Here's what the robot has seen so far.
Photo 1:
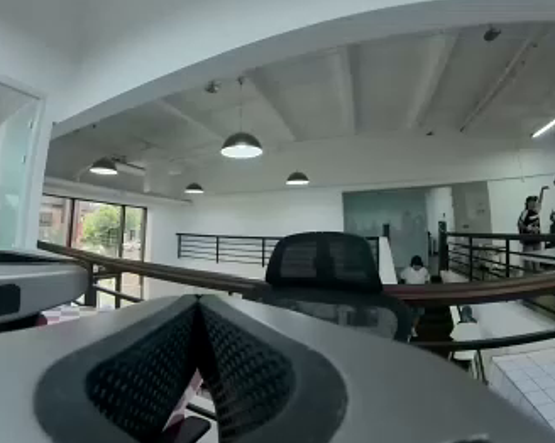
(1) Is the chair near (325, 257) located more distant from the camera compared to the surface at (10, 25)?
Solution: no
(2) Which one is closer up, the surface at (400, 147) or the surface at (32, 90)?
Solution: surface at (32, 90)
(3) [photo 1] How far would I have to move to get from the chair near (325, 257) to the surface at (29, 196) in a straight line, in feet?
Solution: 7.7
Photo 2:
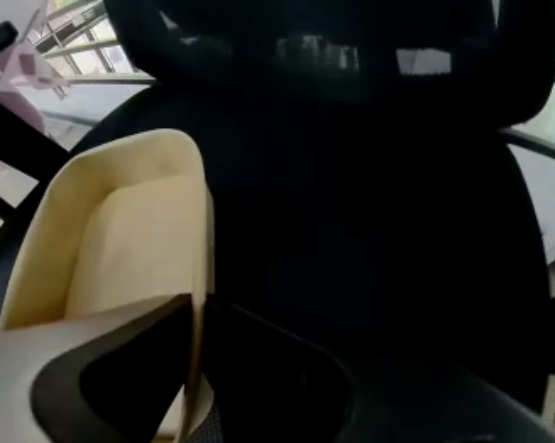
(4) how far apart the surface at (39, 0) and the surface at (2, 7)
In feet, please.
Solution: 0.2
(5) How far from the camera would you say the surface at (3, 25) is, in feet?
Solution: 0.3
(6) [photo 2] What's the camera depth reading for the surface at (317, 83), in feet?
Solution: 0.9
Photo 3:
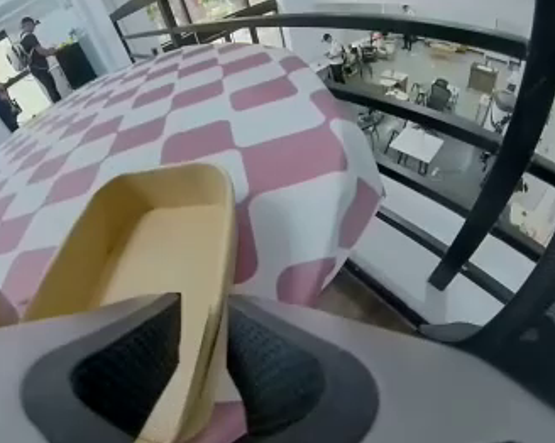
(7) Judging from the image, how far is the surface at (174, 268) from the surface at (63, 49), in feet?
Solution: 10.7
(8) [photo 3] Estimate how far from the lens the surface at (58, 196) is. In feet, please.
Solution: 0.8
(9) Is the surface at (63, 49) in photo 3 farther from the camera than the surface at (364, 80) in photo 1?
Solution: no
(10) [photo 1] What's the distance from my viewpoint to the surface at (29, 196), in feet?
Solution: 5.0
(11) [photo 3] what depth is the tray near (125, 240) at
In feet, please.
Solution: 0.5
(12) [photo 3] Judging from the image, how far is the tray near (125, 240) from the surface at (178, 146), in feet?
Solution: 0.5
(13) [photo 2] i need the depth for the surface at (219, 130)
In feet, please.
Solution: 0.9
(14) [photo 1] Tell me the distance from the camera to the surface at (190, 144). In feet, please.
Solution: 19.7
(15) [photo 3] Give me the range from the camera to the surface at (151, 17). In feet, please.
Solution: 12.1
